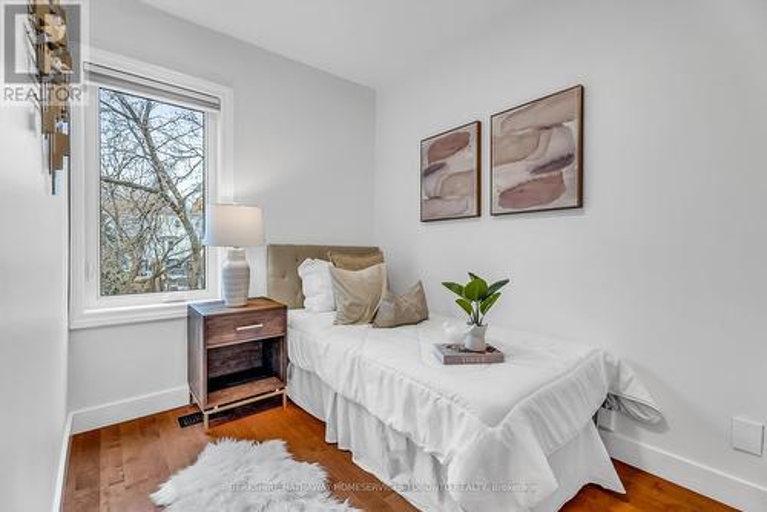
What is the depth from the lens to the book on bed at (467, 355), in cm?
156.4
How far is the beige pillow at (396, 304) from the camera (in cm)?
225.8
